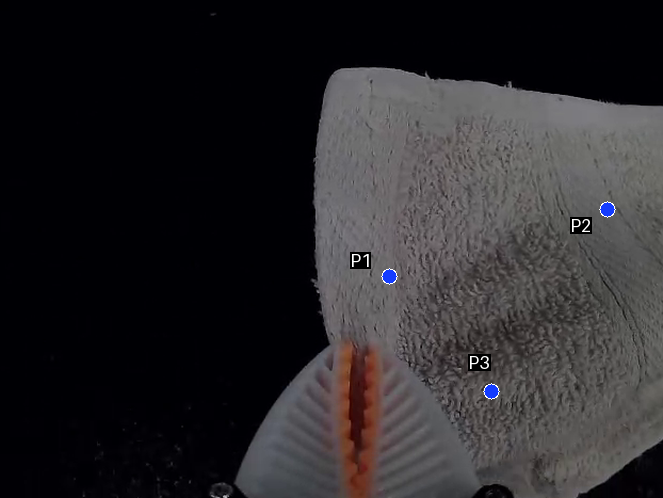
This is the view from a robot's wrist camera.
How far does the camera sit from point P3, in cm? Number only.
14.8
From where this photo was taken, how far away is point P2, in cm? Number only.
16.1
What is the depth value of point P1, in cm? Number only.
15.1
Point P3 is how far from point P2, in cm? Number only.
6.6
